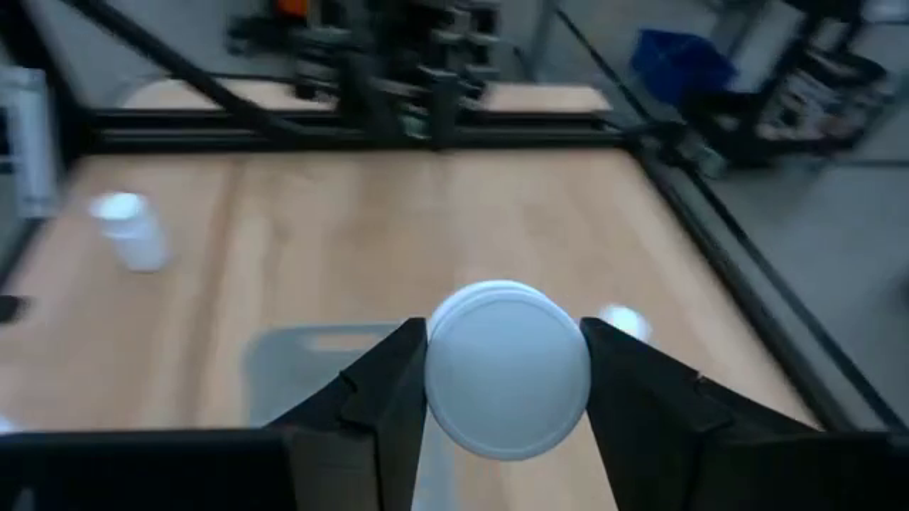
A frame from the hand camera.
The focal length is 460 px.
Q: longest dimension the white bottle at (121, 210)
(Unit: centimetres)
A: 8.1 centimetres
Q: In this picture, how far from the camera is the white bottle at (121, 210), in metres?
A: 0.400 metres
